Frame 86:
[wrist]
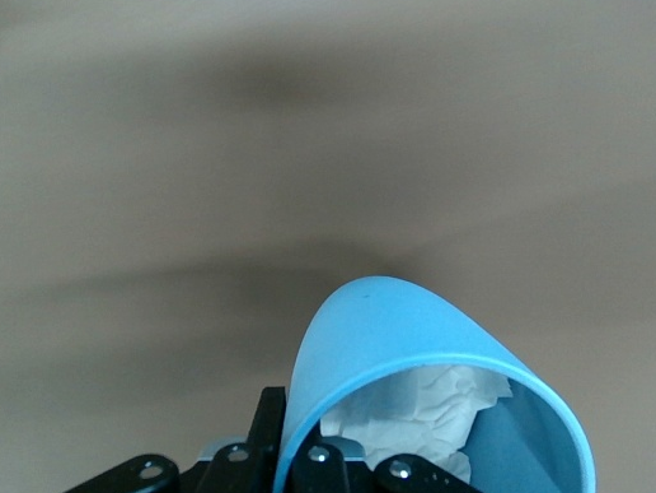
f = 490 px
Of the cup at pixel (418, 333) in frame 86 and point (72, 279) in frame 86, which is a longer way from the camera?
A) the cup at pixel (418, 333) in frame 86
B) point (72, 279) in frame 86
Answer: B) point (72, 279) in frame 86
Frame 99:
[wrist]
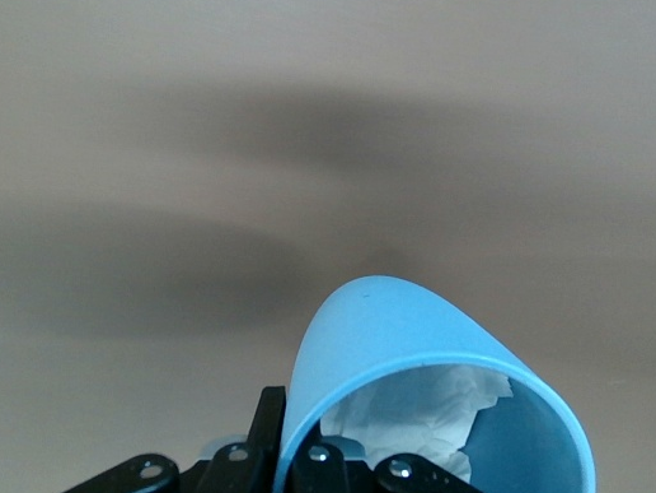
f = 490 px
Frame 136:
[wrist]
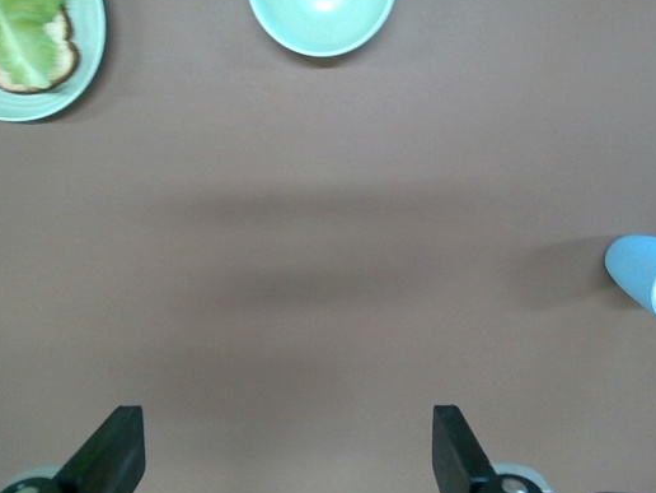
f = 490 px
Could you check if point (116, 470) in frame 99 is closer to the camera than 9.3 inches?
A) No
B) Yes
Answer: B) Yes
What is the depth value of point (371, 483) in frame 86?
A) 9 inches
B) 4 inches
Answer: B) 4 inches
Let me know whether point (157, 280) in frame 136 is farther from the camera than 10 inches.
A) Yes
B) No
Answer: A) Yes
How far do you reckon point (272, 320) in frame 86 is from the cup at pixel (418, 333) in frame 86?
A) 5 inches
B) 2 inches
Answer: A) 5 inches
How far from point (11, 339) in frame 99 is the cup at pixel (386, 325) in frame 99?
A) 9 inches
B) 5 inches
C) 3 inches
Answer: A) 9 inches
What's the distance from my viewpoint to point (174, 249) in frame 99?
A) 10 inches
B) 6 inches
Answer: A) 10 inches
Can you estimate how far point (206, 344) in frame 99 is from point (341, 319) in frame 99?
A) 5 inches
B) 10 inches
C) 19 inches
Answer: A) 5 inches
